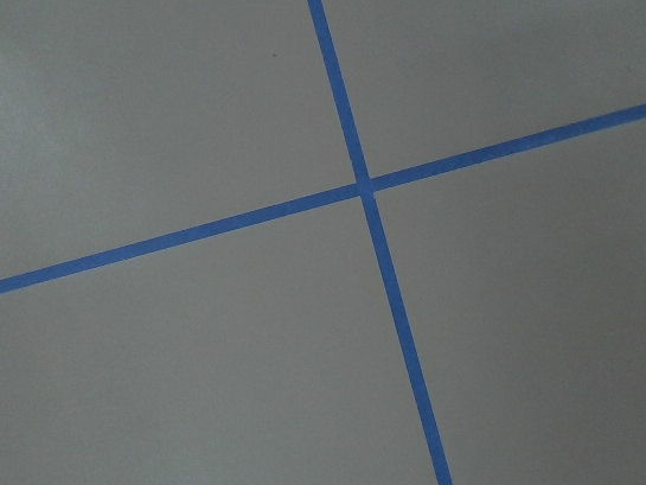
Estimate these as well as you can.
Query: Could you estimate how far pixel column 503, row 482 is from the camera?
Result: Roughly 38.5 cm from the viewpoint.
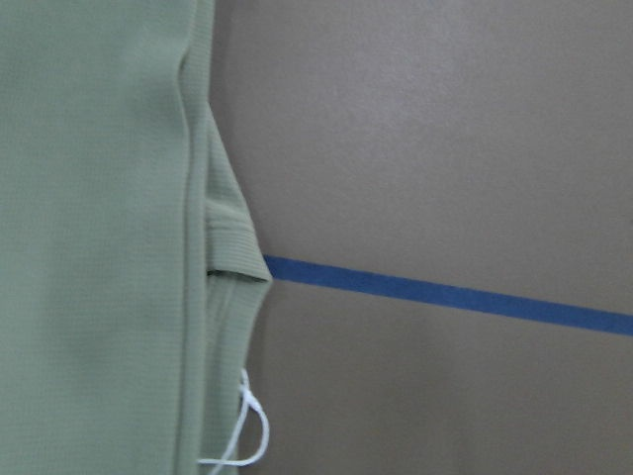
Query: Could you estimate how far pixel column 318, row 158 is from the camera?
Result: Roughly 21.4 cm from the viewpoint.
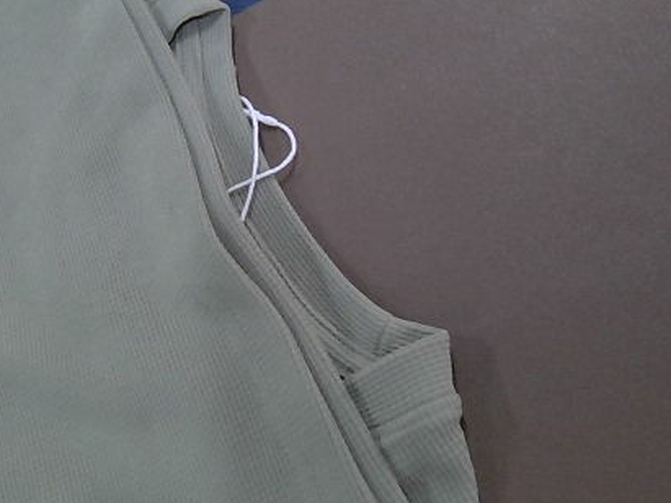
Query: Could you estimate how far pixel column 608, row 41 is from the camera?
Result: Roughly 25.0 cm from the viewpoint.
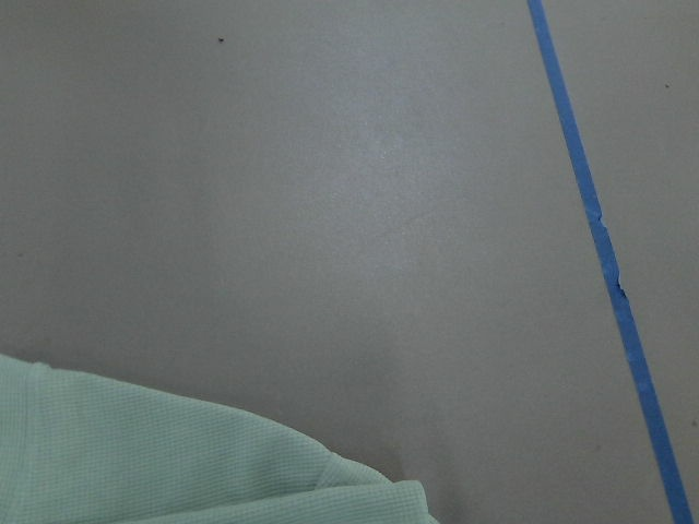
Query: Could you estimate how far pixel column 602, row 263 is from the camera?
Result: Roughly 29.2 cm from the viewpoint.
